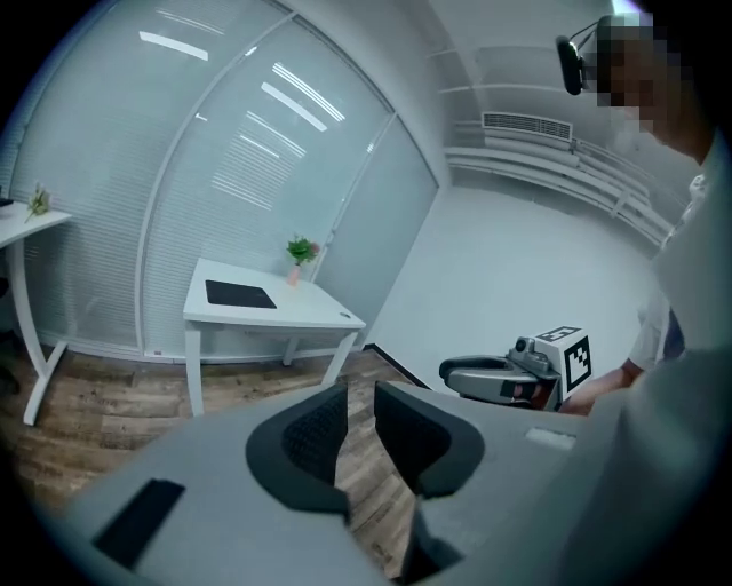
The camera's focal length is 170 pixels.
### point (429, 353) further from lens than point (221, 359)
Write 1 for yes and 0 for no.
1

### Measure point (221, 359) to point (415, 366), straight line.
2.08 m.

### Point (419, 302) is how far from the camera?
2.13 m.

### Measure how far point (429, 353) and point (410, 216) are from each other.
1.66 m.

